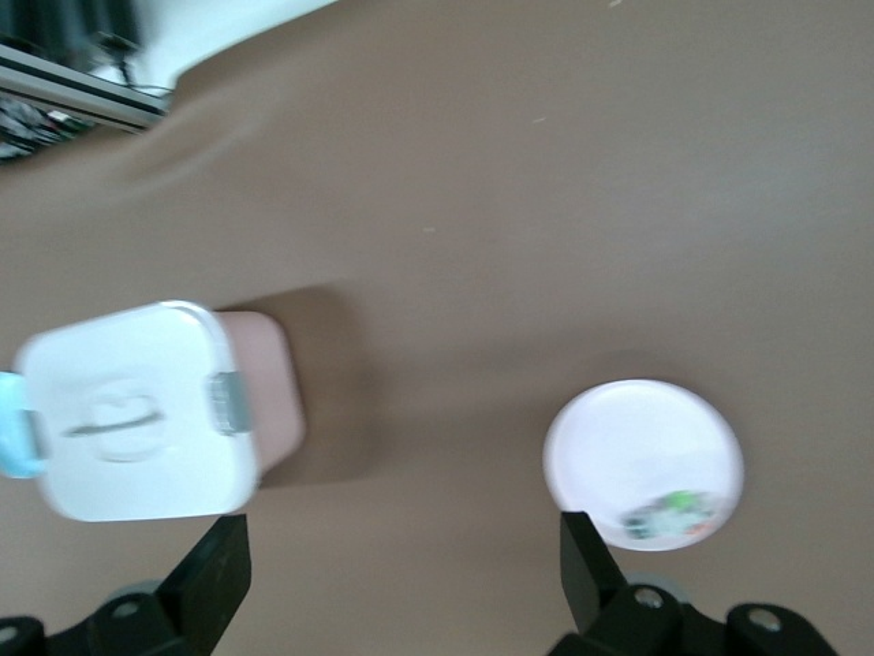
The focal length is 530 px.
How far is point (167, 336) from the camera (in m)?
0.563
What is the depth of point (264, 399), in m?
0.604
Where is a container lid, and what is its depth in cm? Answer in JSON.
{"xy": [138, 397], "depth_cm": 59.2}
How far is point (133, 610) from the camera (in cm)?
10.2
